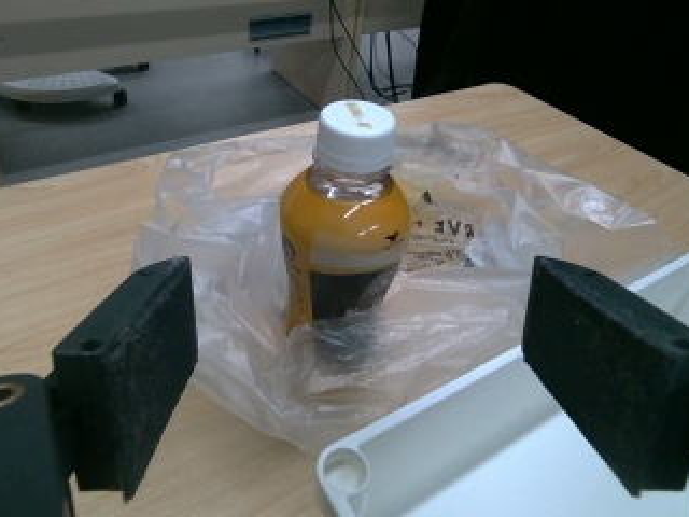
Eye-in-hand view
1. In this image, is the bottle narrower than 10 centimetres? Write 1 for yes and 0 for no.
1
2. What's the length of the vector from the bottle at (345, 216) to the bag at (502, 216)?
Approximately 20.8 centimetres
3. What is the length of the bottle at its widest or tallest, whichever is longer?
Approximately 8.5 centimetres
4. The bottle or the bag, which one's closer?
The bottle
